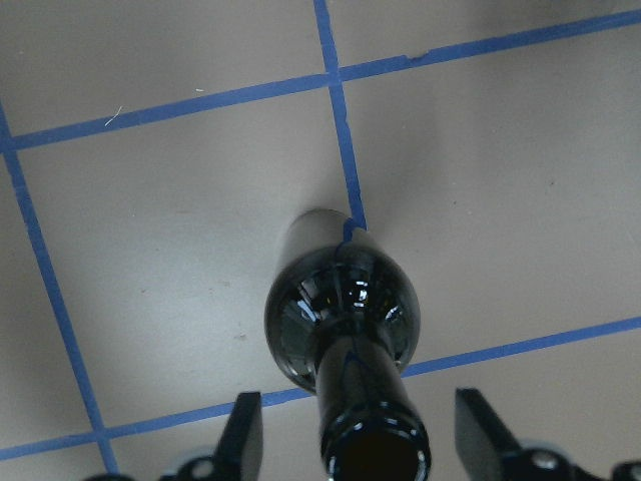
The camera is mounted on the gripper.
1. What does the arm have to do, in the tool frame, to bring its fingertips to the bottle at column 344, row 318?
0.4 centimeters left, then 2.6 centimeters up, then 2.4 centimeters forward.
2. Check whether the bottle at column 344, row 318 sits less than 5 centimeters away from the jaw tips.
Yes.
